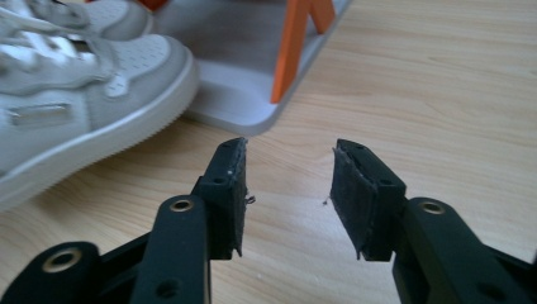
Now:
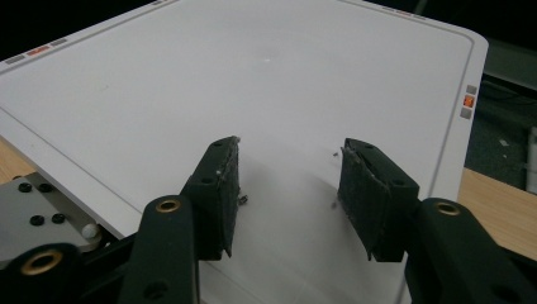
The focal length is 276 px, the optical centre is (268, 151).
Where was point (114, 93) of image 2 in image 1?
out of view
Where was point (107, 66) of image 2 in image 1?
out of view
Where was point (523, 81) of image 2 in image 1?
out of view
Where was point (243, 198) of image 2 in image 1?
moved
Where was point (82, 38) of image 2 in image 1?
out of view
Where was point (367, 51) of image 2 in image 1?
out of view
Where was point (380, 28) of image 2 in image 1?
out of view
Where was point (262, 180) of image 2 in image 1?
moved
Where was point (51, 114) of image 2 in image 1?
out of view
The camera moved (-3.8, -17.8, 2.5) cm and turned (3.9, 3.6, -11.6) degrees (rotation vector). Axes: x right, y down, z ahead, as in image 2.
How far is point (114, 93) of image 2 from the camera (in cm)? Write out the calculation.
Match in image 1: out of view, so can't triangulate
Depth by eye ≈ 15.1 cm
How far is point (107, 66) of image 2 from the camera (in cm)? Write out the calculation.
Match in image 1: out of view, so can't triangulate
Depth by eye ≈ 16.7 cm
